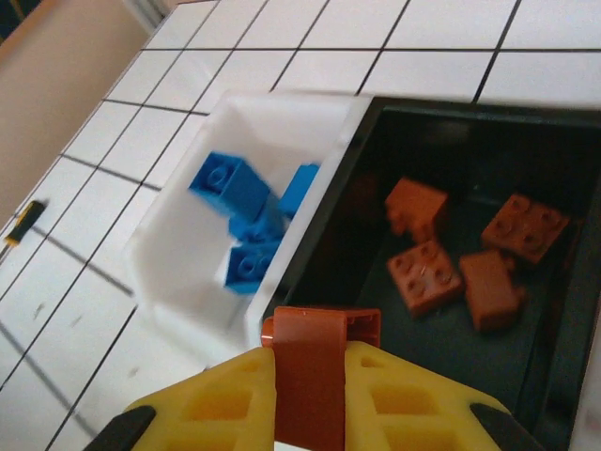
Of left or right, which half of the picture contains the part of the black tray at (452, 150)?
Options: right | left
right
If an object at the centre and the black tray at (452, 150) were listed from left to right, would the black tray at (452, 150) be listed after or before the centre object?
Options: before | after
after
